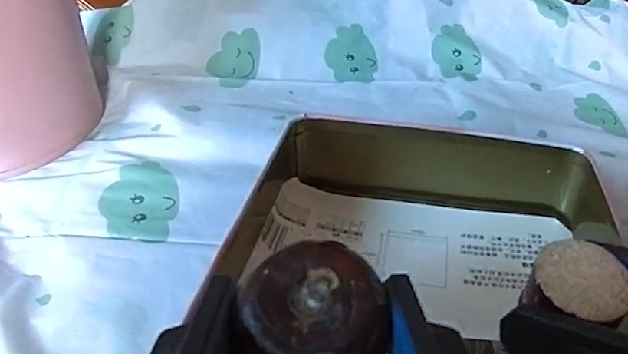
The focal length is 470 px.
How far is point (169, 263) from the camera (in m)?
0.206
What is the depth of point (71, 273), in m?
0.196
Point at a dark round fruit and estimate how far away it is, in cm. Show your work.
Pixel: (312, 325)
Opposite edges: (234, 313), (389, 325)
Size in pixels = sqrt((389 - 234)^2 + (325 - 313)^2) = 155 px
Physical size: about 3.5 cm
Distance = focal length * physical size / size in pixels = 470 * 3.5 / 155 = 10.6 cm
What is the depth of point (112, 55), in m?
0.372
